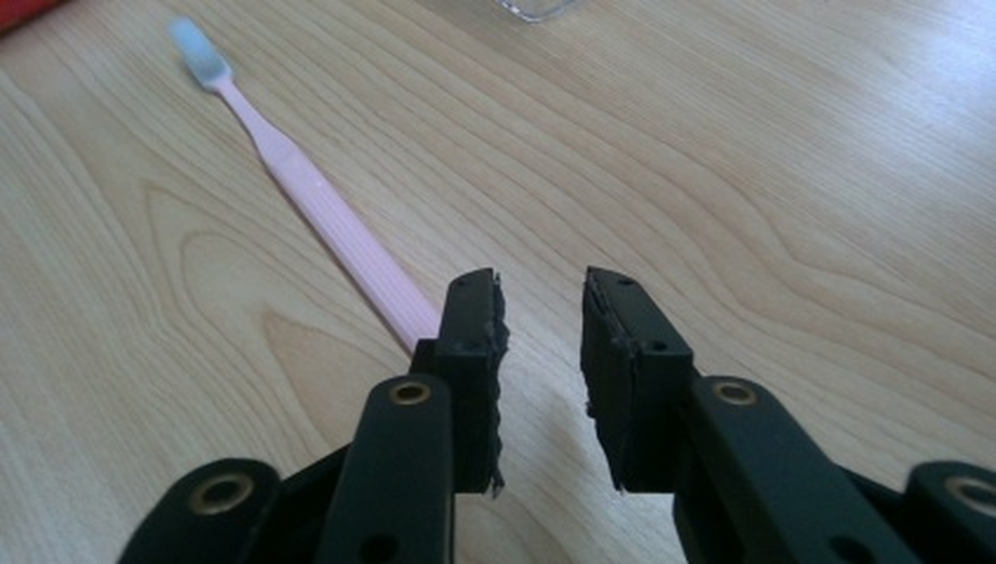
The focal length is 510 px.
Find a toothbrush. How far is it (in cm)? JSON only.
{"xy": [409, 313], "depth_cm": 14.8}
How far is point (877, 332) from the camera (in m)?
0.142
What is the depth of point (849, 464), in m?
0.126
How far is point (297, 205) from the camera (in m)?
0.167
